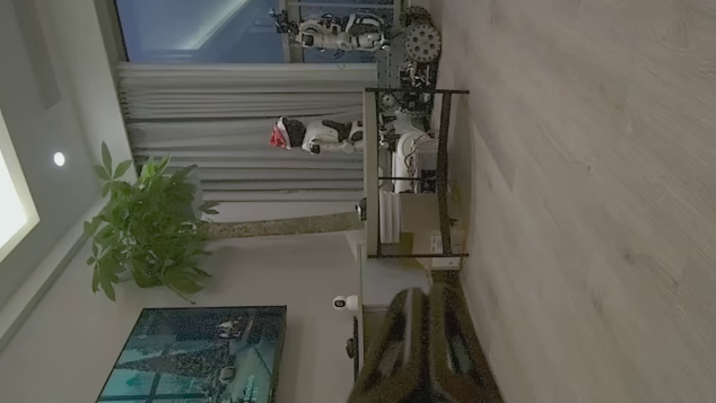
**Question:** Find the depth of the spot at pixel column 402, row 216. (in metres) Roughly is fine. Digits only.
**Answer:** 2.5

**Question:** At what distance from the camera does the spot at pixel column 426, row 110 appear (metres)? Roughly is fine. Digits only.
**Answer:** 3.5

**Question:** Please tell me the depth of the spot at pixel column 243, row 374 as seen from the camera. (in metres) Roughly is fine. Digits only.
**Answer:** 2.5

